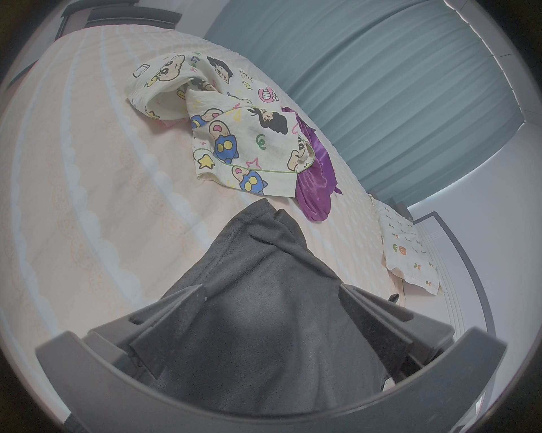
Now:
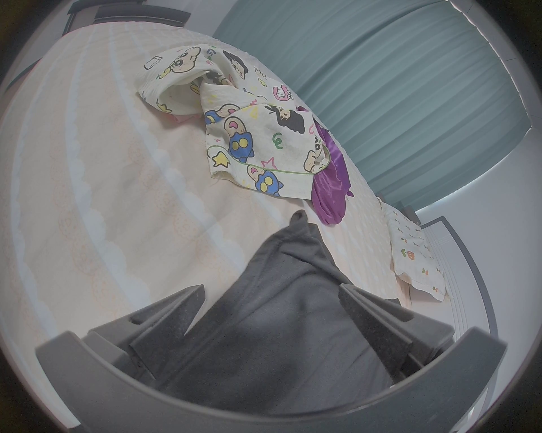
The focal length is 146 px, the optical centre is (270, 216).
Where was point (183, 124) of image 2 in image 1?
[170, 129]
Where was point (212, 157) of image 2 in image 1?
[198, 160]
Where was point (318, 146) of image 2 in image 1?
[301, 146]
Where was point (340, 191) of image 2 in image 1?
[325, 189]
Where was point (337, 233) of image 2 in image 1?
[324, 229]
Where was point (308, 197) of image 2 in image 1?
[292, 195]
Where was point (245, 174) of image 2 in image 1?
[230, 175]
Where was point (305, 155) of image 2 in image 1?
[288, 154]
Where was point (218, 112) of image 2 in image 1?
[203, 116]
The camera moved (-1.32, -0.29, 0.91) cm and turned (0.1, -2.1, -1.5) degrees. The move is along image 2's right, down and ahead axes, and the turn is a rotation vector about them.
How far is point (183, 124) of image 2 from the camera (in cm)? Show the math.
In image 1: (170, 129)
Lens distortion: too large to triangulate
Estimated depth ≈ 14.6 cm
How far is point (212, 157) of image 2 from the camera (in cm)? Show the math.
In image 1: (198, 160)
Lens distortion: too large to triangulate
Estimated depth ≈ 15.0 cm
